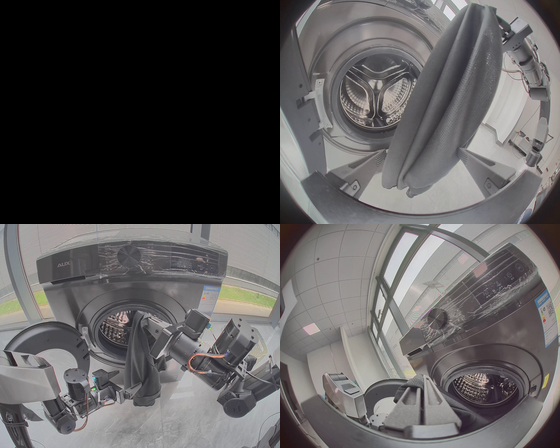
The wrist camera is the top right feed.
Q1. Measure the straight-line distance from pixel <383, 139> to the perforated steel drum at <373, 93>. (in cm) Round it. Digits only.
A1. 29

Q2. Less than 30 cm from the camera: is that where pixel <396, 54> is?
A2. yes

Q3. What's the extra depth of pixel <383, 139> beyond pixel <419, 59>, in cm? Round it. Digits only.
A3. 7

